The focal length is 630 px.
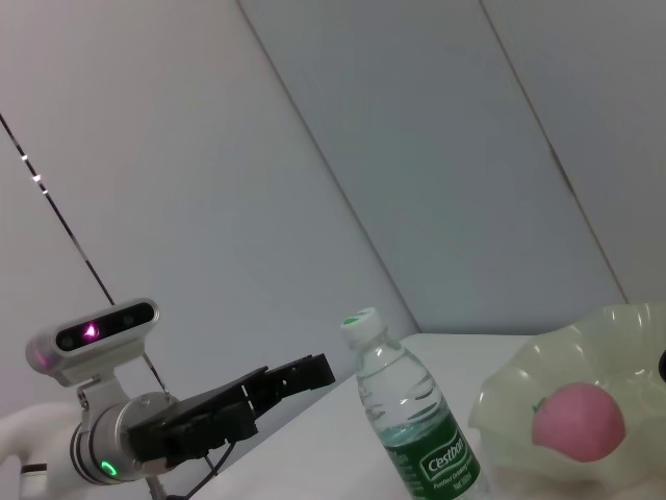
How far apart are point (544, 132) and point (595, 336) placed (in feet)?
0.641

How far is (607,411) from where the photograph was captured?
445 mm

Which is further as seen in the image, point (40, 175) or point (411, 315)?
point (411, 315)

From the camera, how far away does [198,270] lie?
34.69 inches

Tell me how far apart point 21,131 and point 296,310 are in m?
0.432

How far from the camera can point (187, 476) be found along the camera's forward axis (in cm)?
86.2

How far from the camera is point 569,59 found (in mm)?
542

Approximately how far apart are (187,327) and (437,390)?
48.2cm

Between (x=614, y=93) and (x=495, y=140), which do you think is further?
(x=495, y=140)

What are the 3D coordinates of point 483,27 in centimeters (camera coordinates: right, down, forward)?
(13.5, -21.1, 59.8)

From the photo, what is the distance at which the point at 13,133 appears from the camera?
0.798 m

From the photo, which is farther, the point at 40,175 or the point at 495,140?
the point at 40,175

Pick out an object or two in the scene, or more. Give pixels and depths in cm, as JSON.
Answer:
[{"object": "bottle", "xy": [411, 425], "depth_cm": 46.4}]

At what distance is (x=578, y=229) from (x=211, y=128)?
0.521 meters

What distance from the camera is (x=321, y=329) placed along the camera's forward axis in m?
0.944

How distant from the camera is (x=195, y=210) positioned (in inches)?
34.76

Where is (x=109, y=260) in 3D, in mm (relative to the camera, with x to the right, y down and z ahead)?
(-303, 12, 836)

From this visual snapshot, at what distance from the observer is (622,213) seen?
575 millimetres
